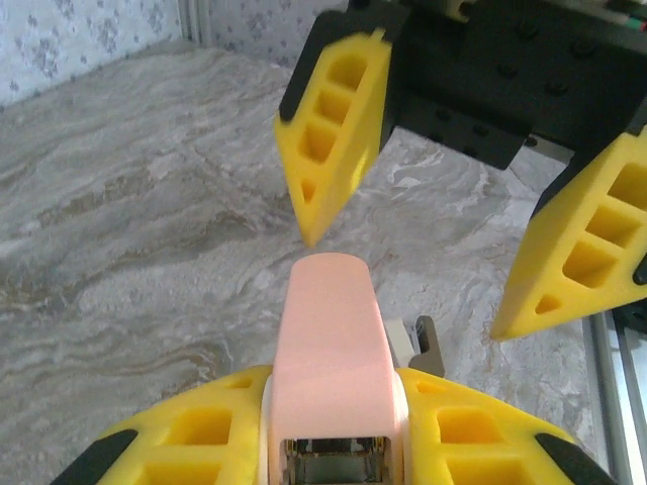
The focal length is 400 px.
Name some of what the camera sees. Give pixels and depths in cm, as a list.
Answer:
- stapler (424,345): 30.5 cm

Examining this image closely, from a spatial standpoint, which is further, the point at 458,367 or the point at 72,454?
the point at 458,367

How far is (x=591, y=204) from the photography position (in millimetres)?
102

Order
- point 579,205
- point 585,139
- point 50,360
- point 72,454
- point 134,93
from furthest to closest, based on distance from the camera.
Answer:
point 134,93
point 50,360
point 585,139
point 579,205
point 72,454

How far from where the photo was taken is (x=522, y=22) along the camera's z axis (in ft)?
0.370

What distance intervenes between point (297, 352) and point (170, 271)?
0.308 m

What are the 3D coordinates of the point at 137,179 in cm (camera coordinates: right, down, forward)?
(-21.0, -7.0, 43.6)

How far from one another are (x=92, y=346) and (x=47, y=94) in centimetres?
42.6

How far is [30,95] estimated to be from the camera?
0.532 m

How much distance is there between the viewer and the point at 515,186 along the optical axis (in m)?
0.521

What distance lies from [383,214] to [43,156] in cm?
38.9

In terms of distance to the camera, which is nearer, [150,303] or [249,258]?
[150,303]

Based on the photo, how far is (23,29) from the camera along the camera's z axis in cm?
50.2

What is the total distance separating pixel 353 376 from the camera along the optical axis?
6.9 centimetres

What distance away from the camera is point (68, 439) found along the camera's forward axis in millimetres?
247

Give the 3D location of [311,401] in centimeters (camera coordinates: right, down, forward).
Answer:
(-0.3, 2.7, 6.7)

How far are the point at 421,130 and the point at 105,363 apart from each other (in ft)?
0.881

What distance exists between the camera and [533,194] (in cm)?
51.2
